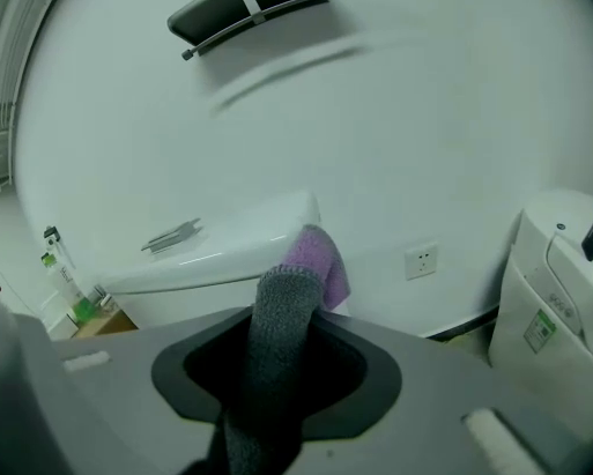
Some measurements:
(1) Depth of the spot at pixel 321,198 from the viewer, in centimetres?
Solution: 34.7 cm.
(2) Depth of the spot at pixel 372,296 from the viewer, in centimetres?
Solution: 45.3 cm.
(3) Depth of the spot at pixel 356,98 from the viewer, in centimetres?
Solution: 25.4 cm.
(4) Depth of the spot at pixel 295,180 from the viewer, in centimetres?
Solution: 33.5 cm.
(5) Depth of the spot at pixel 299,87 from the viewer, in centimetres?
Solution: 25.2 cm.
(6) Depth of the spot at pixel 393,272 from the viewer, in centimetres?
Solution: 41.3 cm.
